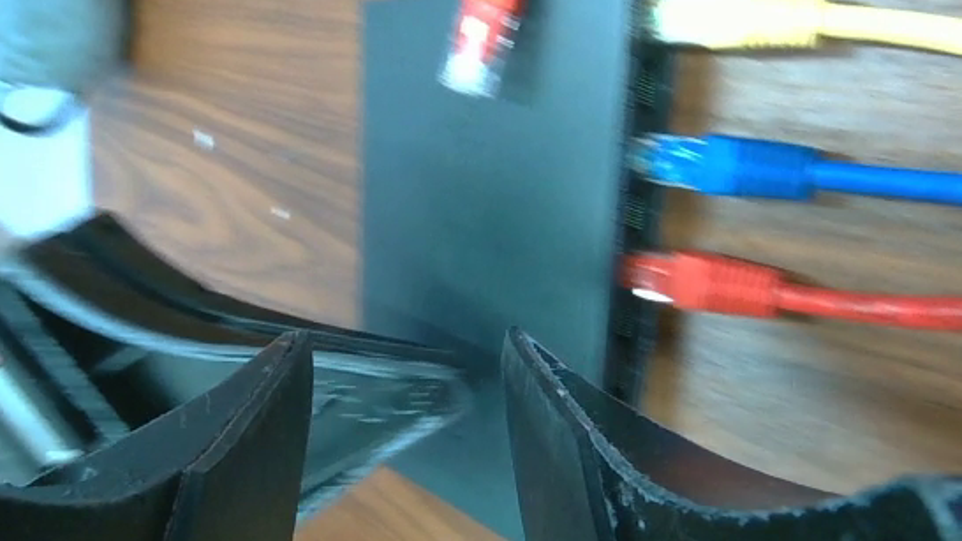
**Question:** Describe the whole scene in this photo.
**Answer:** A flat, dark rectangular device lies on a wood-grain surface, with yellow, blue and red cables at its right edge and another red connector over its top. Two dark gripper fingers reach in from the bottom, and blurry dark and pale objects are on the left.

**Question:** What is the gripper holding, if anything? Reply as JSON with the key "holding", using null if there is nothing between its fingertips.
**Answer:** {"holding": null}

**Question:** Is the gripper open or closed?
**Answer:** Open

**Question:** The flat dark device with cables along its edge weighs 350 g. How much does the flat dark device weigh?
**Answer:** The flat dark device weighs 350 g.

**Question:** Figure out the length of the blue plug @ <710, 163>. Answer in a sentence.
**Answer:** The object referred to as the blue plug @ <710, 163> is roughly 0.037 m long.

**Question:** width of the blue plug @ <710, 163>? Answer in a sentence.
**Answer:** The width across the blue plug @ <710, 163> works out to 0.013 m.

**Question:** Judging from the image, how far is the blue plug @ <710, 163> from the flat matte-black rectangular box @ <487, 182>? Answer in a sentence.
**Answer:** Measured point to point, the blue plug @ <710, 163> and the flat matte-black rectangular box @ <487, 182> are 0.060 m apart.

